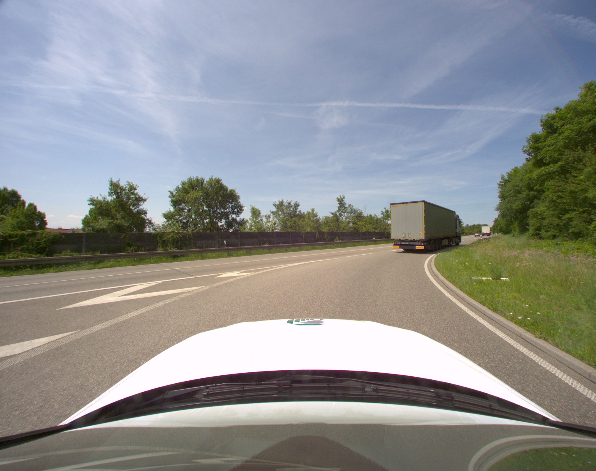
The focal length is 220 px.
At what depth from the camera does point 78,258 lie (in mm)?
12170

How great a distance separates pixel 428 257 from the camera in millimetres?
13973

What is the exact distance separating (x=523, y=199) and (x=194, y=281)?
134 ft

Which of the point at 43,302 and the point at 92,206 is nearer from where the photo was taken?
the point at 43,302

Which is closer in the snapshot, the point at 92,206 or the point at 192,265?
the point at 192,265

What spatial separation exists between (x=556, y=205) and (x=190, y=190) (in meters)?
34.6

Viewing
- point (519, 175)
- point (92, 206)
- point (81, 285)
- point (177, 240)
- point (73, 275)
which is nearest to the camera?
point (81, 285)

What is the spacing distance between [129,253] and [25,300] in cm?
976

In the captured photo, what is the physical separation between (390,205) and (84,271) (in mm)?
19816

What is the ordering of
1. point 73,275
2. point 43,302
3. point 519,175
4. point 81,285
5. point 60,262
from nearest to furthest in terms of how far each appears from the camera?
1. point 43,302
2. point 81,285
3. point 73,275
4. point 60,262
5. point 519,175

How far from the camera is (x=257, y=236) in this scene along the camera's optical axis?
21.5m

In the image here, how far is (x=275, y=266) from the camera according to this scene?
10.9 metres

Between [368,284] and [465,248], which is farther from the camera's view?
[465,248]

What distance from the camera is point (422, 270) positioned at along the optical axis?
9.35 meters

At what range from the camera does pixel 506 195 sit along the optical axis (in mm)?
33900

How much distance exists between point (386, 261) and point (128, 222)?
26.0 m

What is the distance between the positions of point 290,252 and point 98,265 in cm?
1356

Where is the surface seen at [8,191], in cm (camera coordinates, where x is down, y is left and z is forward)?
(-544, 3774, 2862)

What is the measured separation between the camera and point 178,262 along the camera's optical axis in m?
15.0

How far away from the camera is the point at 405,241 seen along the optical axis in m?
18.9

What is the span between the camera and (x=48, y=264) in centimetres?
1141

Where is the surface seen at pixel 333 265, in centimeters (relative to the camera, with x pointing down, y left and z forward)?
(154, -156, 1107)

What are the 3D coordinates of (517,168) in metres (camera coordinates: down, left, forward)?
(-11.11, -37.16, 38.40)
